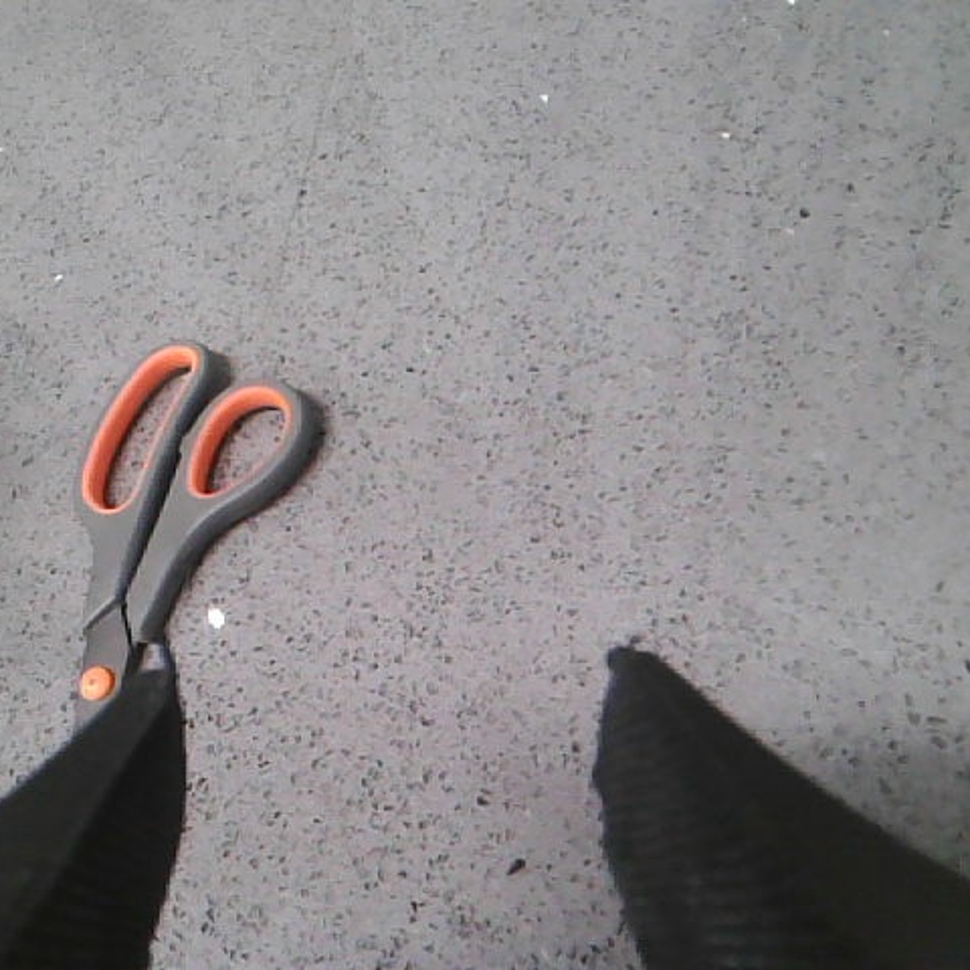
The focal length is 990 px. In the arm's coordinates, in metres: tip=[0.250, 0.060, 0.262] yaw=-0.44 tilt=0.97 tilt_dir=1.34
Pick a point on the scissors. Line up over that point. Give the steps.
Scissors: at (150, 540)
Spot straight below the gripper: (588, 920)
Gap right in the image ≈ -0.118 m
Gap up in the image ≈ 0.114 m
Image right, in the arm's axes = (cos(yaw), sin(yaw)) = (cos(-0.44), sin(-0.44)) = (0.905, -0.426)
Image up, in the arm's axes = (-sin(yaw), cos(yaw)) = (0.426, 0.905)
Move = gap right × image right + gap up × image up = -0.118 × (0.905, -0.426) + 0.114 × (0.426, 0.905) = (-0.058, 0.153) m
Target = tip + move = (0.250, 0.060) + (-0.058, 0.153) = (0.192, 0.213) m
Distance to move = √((-0.058)² + 0.153²) = 0.164 m
Lined up to begin with (within 0.02 m)? 0.164 ≥ 0.02, so no
